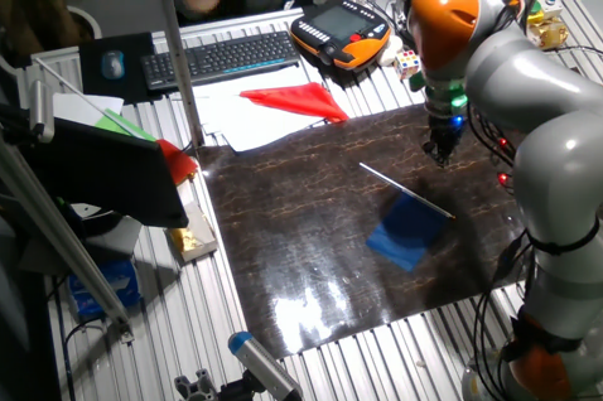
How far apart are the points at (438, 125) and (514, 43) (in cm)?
32.6
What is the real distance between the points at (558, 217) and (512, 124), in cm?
19.2
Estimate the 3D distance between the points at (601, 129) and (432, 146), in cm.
51.6
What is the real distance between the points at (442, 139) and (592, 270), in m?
0.507
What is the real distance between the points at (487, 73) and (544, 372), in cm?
49.3
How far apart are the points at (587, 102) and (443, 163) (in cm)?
51.7
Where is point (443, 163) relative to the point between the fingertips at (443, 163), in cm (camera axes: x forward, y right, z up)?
-2.3, -0.3, -0.3
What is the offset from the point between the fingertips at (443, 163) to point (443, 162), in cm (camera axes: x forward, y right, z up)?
-2.6, -0.4, 0.0
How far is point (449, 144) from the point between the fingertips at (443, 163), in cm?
6.4
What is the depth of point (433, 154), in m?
1.265
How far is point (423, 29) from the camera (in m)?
1.022
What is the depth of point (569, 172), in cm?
75.8
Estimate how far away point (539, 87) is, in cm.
86.4
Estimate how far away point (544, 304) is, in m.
0.924
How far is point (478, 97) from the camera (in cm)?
92.3
